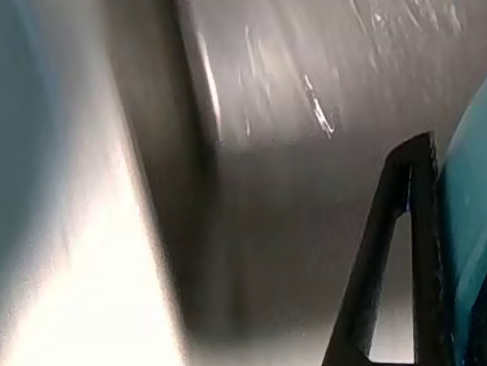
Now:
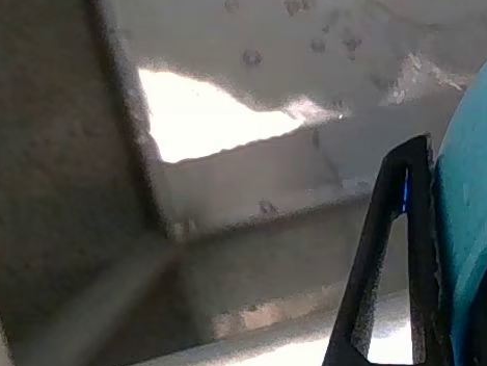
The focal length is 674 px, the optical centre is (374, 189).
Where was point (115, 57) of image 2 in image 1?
[180, 25]
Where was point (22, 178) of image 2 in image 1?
[169, 183]
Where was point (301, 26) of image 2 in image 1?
[355, 11]
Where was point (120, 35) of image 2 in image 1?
[187, 4]
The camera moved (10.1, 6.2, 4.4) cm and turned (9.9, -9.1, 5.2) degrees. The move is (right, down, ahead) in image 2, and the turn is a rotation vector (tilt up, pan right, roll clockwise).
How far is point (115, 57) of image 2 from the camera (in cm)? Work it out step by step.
Match in image 1: (180, 25)
Lens distortion: small
Without the rotation = (180, 25) rotated by (-9.9, 9.1, -5.2) degrees = (287, 160)
Parallax in x = 287 − 115 = 172 px
Pixels from centre = 287 − 374 = -87 px
Depth = (focal length × move right − pixels from centre × move ahead) ÷ parallax = (674 × 10.1 − (-87) × 4.4) ÷ 172 = (6807.4 − (-382.8)) ÷ 172 = 7190.2 ÷ 172 = 41.8 cm
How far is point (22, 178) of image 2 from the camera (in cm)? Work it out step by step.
Match in image 1: (169, 183)
Lens distortion: small
Without the rotation = (169, 183) rotated by (-9.9, 9.1, -5.2) degrees = (285, 312)
Parallax in x = 285 − 22 = 263 px
Pixels from centre = 285 − 374 = -89 px
Depth = (focal length × move right − pixels from centre × move ahead) ÷ parallax = (674 × 10.1 − (-89) × 4.4) ÷ 263 = (6807.4 − (-391.6)) ÷ 263 = 7199 ÷ 263 = 27.4 cm
